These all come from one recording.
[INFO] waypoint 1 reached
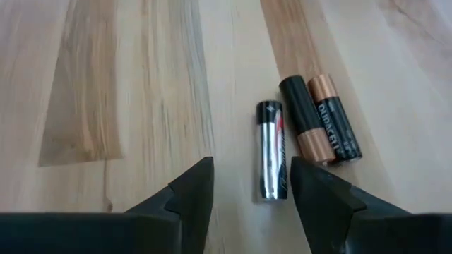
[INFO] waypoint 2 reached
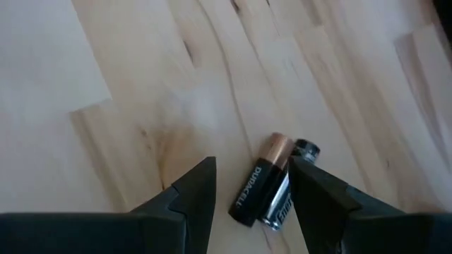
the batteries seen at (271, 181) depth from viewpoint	115 mm
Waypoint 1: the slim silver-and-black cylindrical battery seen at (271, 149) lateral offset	Right 9 mm
